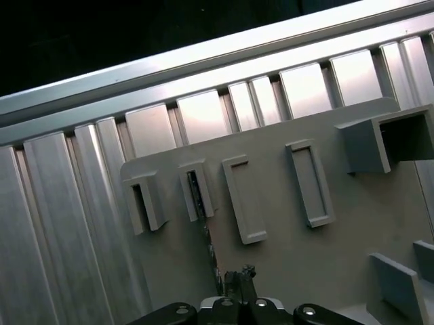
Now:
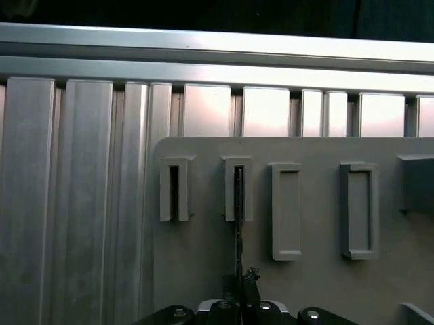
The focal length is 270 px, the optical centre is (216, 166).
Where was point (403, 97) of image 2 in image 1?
[318, 65]
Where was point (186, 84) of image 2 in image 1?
[126, 113]
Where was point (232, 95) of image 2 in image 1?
[170, 110]
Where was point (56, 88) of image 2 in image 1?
[16, 151]
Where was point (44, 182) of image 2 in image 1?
[31, 235]
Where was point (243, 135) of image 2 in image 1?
[189, 143]
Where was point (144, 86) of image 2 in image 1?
[91, 126]
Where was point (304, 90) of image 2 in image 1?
[229, 85]
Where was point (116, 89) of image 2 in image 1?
[69, 135]
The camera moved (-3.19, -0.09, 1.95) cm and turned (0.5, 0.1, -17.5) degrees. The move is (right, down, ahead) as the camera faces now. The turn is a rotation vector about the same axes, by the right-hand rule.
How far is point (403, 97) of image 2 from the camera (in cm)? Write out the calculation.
Match in image 1: (318, 65)
Lens distortion: small
Without the rotation = (318, 65) rotated by (-0.5, -0.1, 17.5) degrees = (342, 103)
Disparity in x = 342 - 403 = -61 px
Pixels from centre = 342 - 216 = 126 px
Depth = (focal length * move right - pixels from centre * move ahead) / disparity = (270 * (-3.19) - 126 * 1.95) / (-61) = (-861.3 - 245.7) / (-61) = -1107 / (-61) = 18.1 cm
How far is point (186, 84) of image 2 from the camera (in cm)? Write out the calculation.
Match in image 1: (126, 113)
Lens distortion: small
Without the rotation = (126, 113) rotated by (-0.5, -0.1, 17.5) degrees = (145, 91)
Disparity in x = 145 - 186 = -41 px
Pixels from centre = 145 - 216 = -71 px
Depth = (focal length * move right - pixels from centre * move ahead) / disparity = (270 * (-3.19) - (-71) * 1.95) / (-41) = (-861.3 - (-138.45)) / (-41) = -722.85 / (-41) = 17.6 cm
